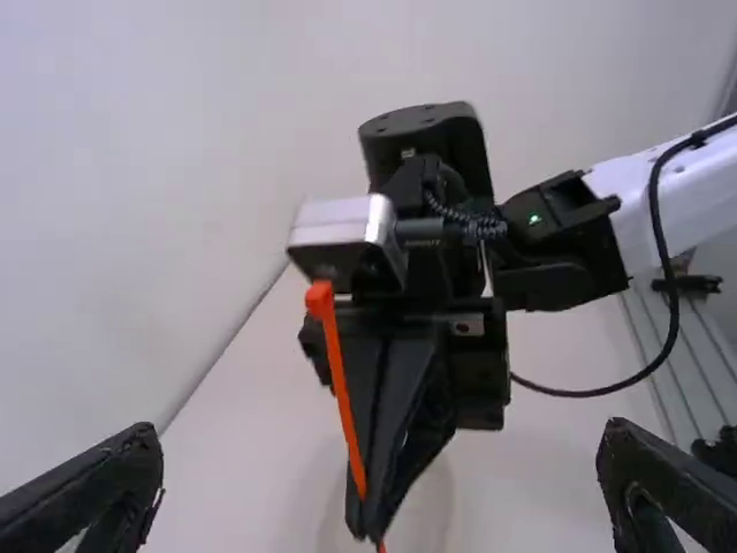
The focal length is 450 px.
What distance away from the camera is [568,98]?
2.555 feet

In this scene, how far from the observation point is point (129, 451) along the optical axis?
8.3 cm

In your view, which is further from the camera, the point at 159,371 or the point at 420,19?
the point at 420,19

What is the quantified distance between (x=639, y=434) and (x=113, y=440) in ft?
0.314

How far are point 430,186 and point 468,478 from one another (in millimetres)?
473

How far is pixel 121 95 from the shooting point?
1.723 ft

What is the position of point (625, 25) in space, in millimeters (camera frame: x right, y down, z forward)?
(391, -403, 704)

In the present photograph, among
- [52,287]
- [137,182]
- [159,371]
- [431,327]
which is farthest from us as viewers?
[159,371]

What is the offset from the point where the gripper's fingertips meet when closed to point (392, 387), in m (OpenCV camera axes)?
(0.005, 0.010, 0.093)

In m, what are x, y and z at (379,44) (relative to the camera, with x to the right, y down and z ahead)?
(0.002, -0.422, 0.797)

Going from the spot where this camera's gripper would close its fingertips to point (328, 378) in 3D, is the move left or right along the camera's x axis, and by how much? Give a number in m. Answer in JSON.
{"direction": "left", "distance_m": 0.027}

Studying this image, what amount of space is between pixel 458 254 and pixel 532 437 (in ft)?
1.471

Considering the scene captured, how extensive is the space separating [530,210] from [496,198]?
0.659 m

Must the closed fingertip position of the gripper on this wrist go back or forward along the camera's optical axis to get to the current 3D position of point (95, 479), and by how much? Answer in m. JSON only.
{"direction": "back", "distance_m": 0.022}

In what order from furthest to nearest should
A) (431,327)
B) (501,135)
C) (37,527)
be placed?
(501,135), (431,327), (37,527)

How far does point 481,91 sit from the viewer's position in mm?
804

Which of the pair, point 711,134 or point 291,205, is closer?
point 711,134

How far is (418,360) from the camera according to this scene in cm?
19.2

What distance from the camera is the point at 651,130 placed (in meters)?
0.774

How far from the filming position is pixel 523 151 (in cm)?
84.6

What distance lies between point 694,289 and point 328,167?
2.397 ft

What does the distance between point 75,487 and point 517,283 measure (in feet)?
0.764

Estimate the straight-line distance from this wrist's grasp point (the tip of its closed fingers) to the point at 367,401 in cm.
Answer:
9.3

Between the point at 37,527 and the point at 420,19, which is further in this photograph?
the point at 420,19

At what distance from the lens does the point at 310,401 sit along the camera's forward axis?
0.665 metres

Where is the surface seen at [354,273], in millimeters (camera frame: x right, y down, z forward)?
(-10, -3, 186)

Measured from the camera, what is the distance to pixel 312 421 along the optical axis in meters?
0.635
